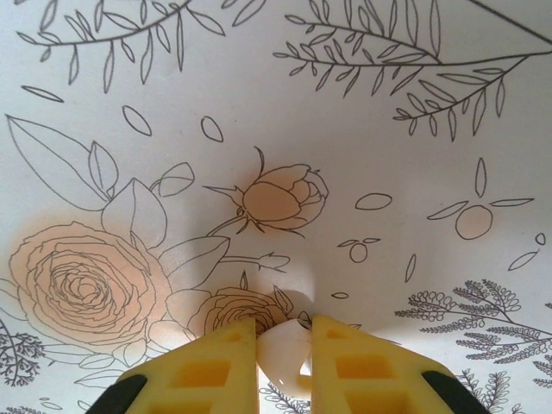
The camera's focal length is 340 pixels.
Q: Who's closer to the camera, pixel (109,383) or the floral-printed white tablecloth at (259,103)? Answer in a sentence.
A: Between pixel (109,383) and the floral-printed white tablecloth at (259,103), the one more in the foreground is the floral-printed white tablecloth at (259,103).
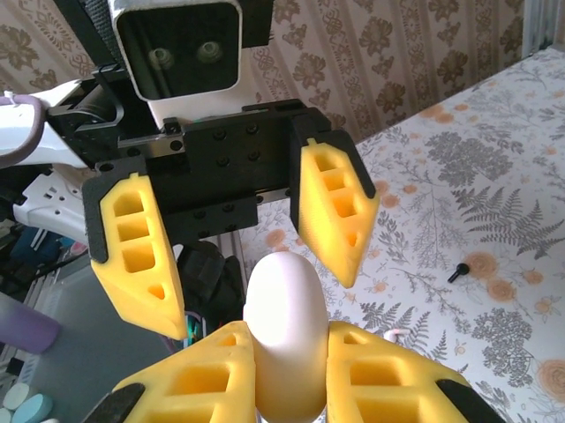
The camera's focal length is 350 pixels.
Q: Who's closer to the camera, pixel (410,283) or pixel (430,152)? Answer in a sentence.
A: Between pixel (410,283) and pixel (430,152), the one more in the foreground is pixel (410,283).
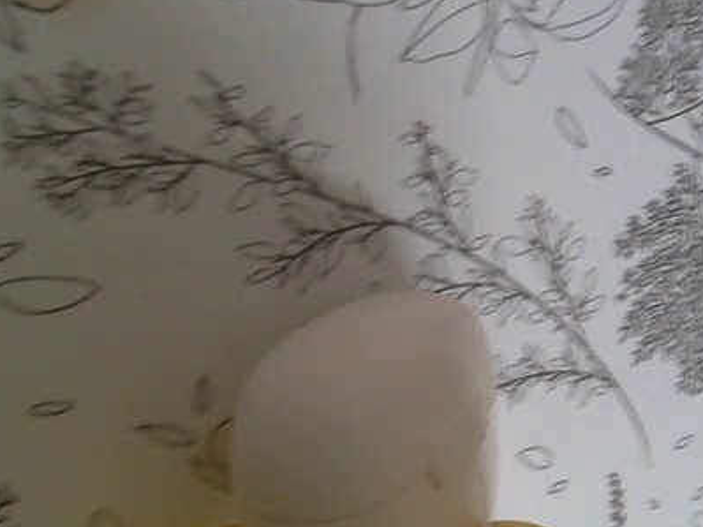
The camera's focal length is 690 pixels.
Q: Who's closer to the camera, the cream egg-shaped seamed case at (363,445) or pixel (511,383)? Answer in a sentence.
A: Between the cream egg-shaped seamed case at (363,445) and pixel (511,383), the one more in the foreground is the cream egg-shaped seamed case at (363,445).
